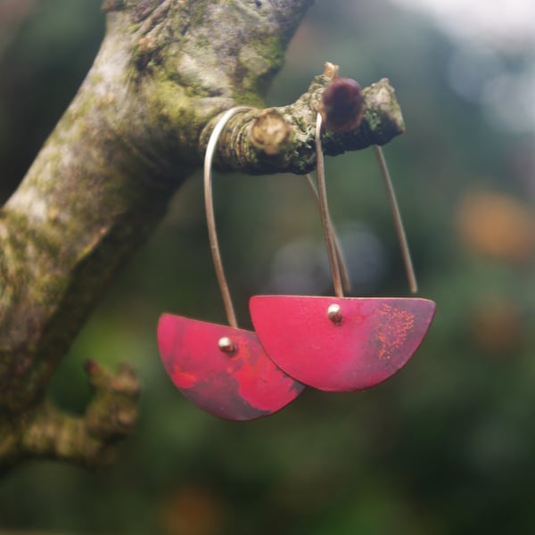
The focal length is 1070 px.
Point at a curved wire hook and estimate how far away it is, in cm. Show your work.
Location: (211, 211)
Edge pixels: (222, 115), (231, 325)
Span in pixels = √((231 - 222)² + (325 - 115)²) = 210 px
True span ≈ 3.2 cm
Distance = focal length · true span / span in pixels = 1070 · 3.2 / 210 = 16.3 cm
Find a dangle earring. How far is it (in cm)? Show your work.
Location: (222, 349)
Edge pixels: (219, 119), (233, 419)
Span in pixels = √((233 - 219)² + (419 - 119)²) = 300 px
True span ≈ 4.6 cm
Distance = focal length · true span / span in pixels = 1070 · 4.6 / 300 = 16.4 cm
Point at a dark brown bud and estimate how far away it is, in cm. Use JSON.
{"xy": [341, 105], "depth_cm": 13.6}
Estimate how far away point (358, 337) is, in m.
0.153
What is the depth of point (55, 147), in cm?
17.3
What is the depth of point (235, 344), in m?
0.163
